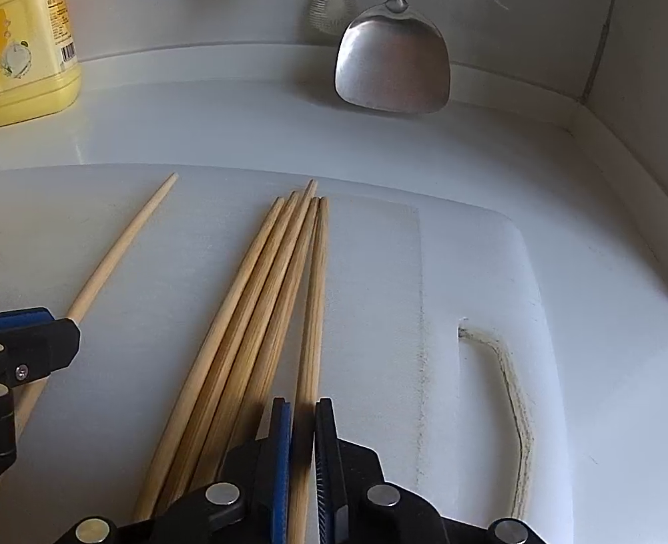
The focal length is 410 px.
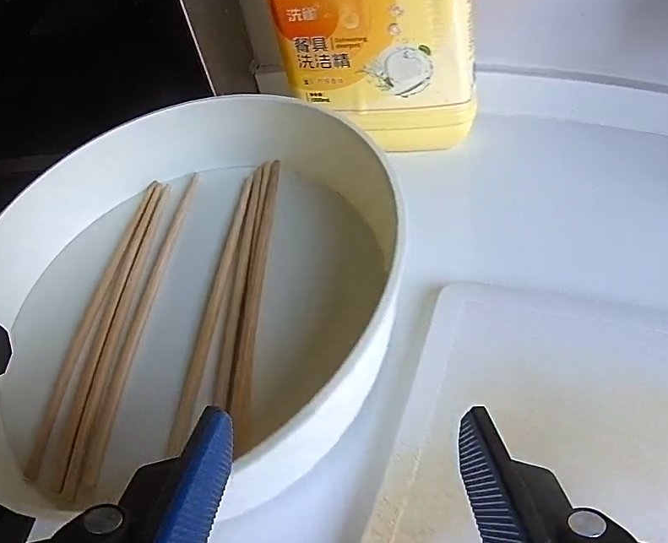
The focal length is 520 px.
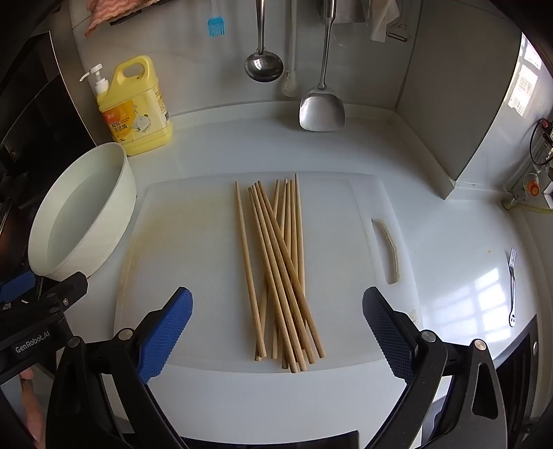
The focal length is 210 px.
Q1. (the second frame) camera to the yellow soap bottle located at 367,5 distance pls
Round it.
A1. 30 cm.

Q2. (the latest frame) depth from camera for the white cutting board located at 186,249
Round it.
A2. 26 cm.

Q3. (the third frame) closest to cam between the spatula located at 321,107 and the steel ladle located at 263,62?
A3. The steel ladle.

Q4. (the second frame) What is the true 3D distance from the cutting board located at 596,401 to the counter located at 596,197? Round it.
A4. 16 cm.

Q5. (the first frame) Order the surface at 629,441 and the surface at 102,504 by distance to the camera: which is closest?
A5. The surface at 102,504.

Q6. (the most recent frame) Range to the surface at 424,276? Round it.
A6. 25 cm.

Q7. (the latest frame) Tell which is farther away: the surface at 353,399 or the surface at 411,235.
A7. The surface at 411,235.

